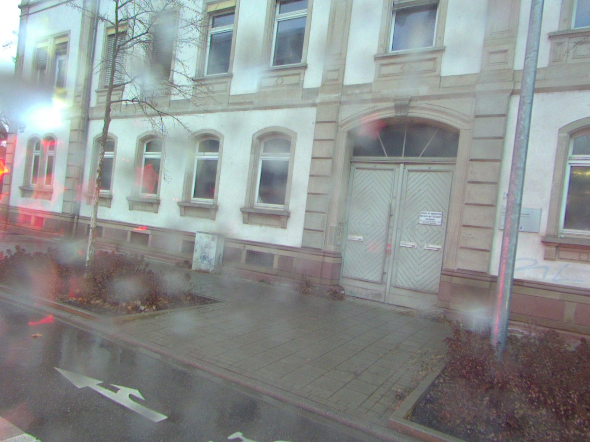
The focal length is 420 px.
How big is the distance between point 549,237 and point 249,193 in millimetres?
6947

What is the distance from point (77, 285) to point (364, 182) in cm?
651

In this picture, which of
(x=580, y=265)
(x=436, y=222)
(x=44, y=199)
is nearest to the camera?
(x=580, y=265)

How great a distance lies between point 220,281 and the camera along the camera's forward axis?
10724 millimetres

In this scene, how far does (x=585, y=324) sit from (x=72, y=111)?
16518 mm

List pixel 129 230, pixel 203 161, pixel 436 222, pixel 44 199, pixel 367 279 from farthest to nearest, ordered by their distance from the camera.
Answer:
1. pixel 44 199
2. pixel 129 230
3. pixel 203 161
4. pixel 367 279
5. pixel 436 222

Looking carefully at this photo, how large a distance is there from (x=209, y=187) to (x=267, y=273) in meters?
3.08

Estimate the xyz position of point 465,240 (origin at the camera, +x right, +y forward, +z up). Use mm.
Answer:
(3381, 8325, -384)

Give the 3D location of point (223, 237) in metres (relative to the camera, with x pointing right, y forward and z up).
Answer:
(-1.96, 11.36, -0.45)

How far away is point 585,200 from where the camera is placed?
7686 millimetres

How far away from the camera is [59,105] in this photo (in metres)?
15.9

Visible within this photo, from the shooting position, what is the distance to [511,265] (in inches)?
315

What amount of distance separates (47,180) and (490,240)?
16271mm

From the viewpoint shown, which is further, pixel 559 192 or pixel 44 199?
pixel 44 199

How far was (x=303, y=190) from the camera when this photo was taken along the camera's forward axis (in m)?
10.4

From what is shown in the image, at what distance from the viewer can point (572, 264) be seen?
7537mm

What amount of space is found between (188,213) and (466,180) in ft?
25.2

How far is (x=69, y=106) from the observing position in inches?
614

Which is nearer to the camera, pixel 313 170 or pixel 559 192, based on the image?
pixel 559 192

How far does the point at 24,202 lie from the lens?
1685 centimetres

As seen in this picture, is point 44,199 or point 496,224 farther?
point 44,199

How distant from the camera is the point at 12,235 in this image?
1552cm

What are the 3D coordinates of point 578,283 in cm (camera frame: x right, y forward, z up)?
(503, 747, -108)
